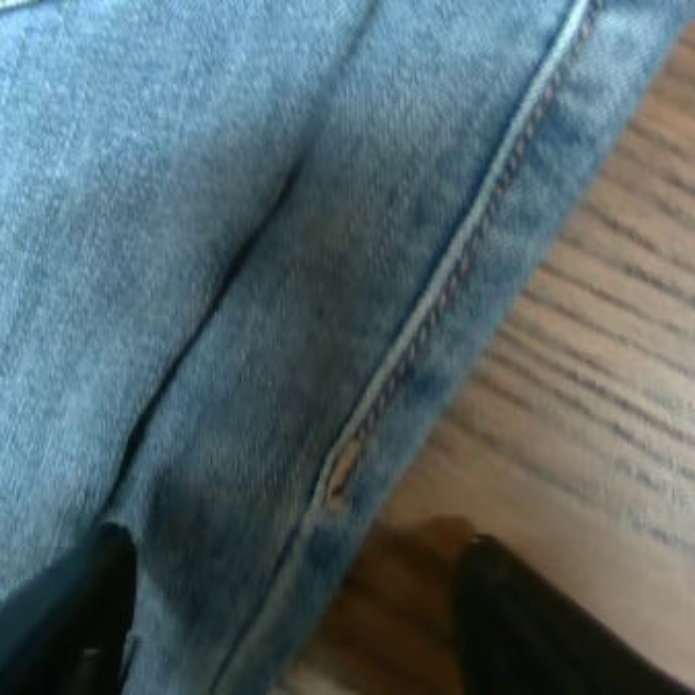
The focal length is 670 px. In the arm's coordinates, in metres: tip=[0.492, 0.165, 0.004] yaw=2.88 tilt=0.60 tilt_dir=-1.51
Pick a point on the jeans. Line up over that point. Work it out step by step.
Jeans: at (104, 211)
Spot straight below the gripper: (301, 554)
Gap right in the image ≈ -0.032 m
Gap up in the image ≈ 0.053 m
Image right, in the arm's axes = (cos(yaw), sin(yaw)) = (cos(2.88), sin(2.88)) = (-0.966, 0.259)
Image up, in the arm's axes = (-sin(yaw), cos(yaw)) = (-0.259, -0.966)
Move = gap right × image right + gap up × image up = -0.032 × (-0.966, 0.259) + 0.053 × (-0.259, -0.966) = (0.017, -0.059) m
Goal = tip + move = (0.492, 0.165) + (0.017, -0.059) = (0.509, 0.106) m
Distance to move = √(0.017² + (-0.059)²) = 0.061 m
Lined up already (within 0.02 m)? 0.061 ≥ 0.02, so no
